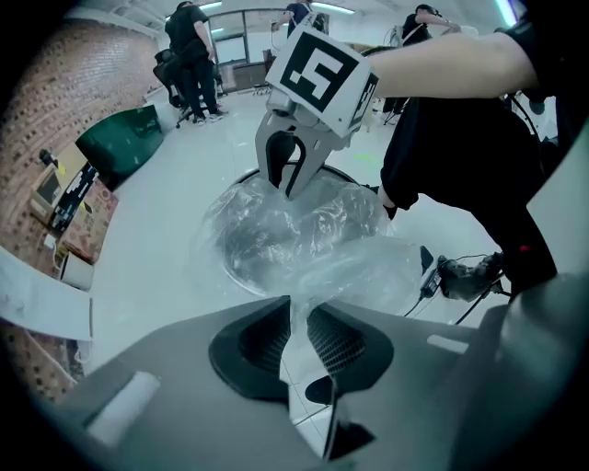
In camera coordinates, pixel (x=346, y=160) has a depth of 76 centimeters.
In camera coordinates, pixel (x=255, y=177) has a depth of 23 centimeters.
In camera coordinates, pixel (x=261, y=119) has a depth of 116 centimeters.
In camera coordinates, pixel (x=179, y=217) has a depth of 56 centimeters.
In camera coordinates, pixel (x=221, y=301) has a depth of 39 centimeters.
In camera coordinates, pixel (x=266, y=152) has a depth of 17 centimeters.
